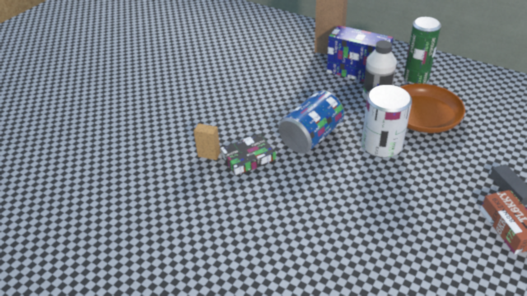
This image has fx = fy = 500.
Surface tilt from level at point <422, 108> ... 0 deg
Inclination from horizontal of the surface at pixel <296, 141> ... 90 deg
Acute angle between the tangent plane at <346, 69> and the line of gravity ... 0 deg
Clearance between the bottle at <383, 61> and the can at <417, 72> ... 5 cm
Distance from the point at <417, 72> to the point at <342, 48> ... 16 cm
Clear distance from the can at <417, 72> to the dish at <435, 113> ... 3 cm
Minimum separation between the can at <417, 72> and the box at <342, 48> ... 3 cm
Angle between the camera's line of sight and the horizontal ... 42 deg
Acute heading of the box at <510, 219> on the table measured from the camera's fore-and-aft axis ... 12 deg
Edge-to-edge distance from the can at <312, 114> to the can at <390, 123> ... 4 cm
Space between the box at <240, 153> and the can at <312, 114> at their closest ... 3 cm
